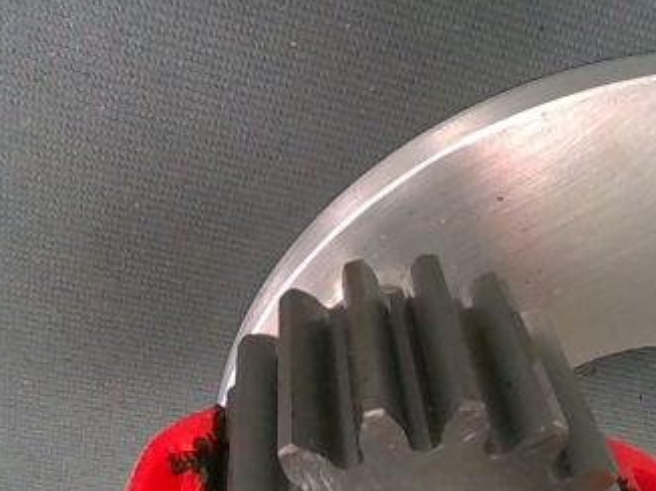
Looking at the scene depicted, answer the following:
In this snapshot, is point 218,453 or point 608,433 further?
point 608,433

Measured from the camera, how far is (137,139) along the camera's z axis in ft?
0.329

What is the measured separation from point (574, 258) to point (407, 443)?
51 mm

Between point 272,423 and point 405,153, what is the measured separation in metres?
0.041

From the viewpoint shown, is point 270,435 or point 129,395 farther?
point 129,395

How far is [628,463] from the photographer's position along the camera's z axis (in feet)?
0.264

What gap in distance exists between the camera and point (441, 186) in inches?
4.01

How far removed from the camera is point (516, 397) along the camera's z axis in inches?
2.89

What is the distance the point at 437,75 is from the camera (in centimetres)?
10.0

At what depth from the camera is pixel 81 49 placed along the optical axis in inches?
3.69

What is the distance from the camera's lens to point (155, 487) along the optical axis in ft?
0.252

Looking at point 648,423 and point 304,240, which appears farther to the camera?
point 648,423

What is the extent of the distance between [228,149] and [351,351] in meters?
0.036

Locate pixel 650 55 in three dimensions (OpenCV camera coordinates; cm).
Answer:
(4.1, -2.4, 10.0)

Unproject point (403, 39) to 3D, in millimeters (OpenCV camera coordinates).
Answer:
(9, -25, 97)

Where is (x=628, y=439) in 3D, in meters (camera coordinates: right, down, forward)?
(0.053, 0.034, 0.136)

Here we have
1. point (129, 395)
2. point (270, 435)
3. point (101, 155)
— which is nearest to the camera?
point (270, 435)

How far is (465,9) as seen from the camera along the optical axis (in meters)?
0.096

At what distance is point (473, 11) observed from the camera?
9.6 centimetres

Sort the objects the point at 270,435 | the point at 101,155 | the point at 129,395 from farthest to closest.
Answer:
the point at 129,395, the point at 101,155, the point at 270,435

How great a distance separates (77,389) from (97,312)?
0.59 inches

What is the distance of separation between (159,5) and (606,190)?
6.2cm

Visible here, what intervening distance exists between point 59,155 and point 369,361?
0.052 metres
